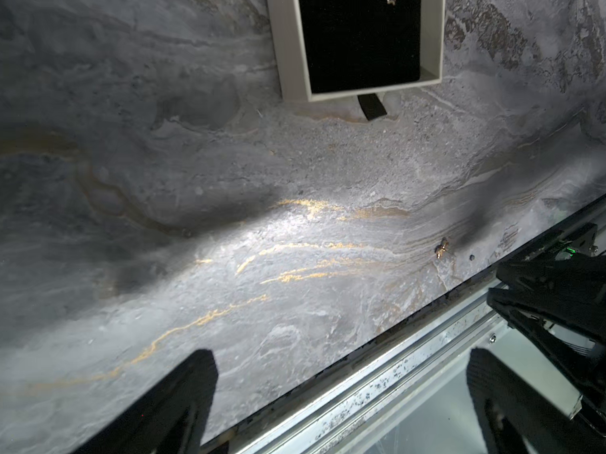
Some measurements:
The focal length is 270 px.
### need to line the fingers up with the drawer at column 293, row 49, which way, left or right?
Left.

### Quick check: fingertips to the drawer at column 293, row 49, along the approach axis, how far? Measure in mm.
About 57 mm.

